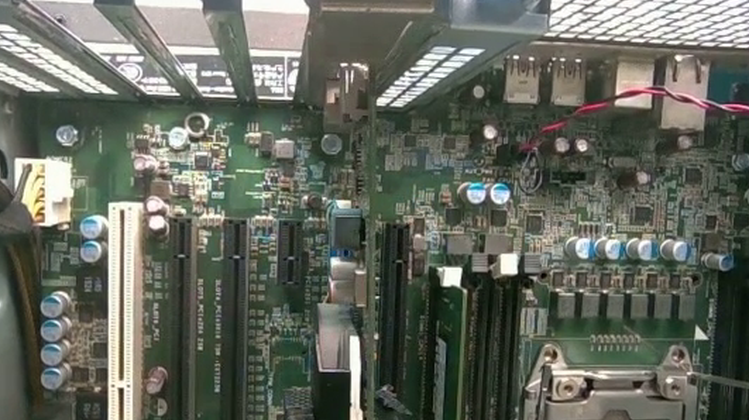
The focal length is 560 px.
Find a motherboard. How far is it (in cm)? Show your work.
Pixel: (539, 269)
Edges: (42, 266), (716, 297)
Span in pixels = sqrt((716 - 42)**2 + (297 - 266)**2) = 675 px
Physical span ~ 27.3 cm
Depth = focal length * physical span / span in pixels = 560 * 27.3 / 675 = 22.6 cm
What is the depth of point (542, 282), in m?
0.225
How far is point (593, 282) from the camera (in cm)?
22.6
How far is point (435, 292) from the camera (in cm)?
21.6
